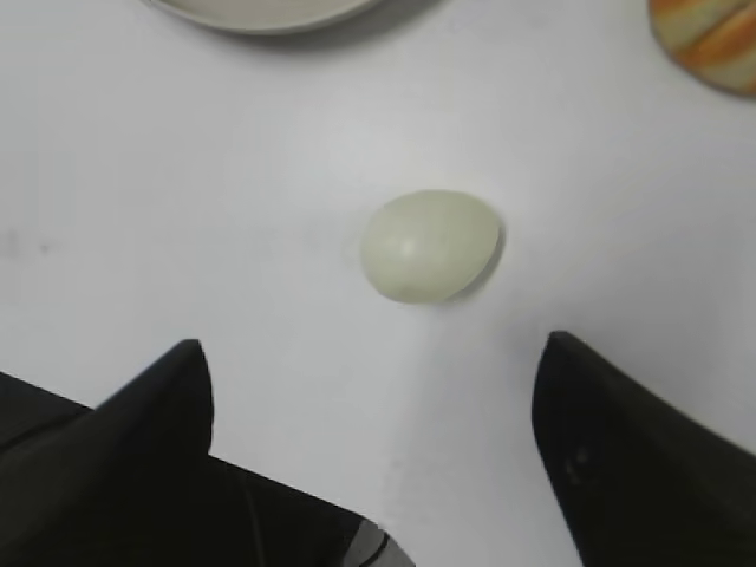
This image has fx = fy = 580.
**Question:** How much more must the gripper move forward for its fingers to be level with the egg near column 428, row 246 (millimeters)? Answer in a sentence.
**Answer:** Projected onto the approach axis, the distance from the fingertips to the egg near column 428, row 246 comes to 114 millimeters.

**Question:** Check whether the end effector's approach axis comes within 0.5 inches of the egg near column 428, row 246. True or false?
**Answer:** False.

